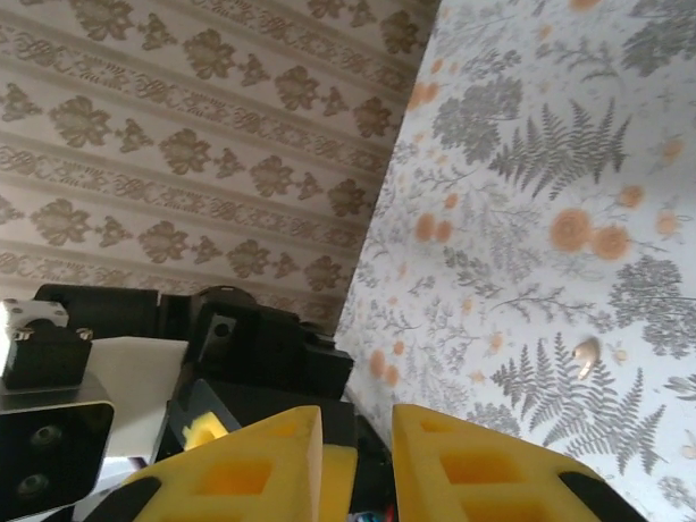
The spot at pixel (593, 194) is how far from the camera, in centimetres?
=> The depth is 38.1 centimetres.
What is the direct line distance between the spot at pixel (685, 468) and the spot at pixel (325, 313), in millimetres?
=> Somewhere around 602 millimetres.
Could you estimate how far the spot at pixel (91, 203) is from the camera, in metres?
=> About 0.625 metres.
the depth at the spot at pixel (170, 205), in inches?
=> It's roughly 26.2 inches from the lens.
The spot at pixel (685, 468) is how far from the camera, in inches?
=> About 11.4 inches from the camera.
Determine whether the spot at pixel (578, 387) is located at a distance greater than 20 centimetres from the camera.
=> Yes.
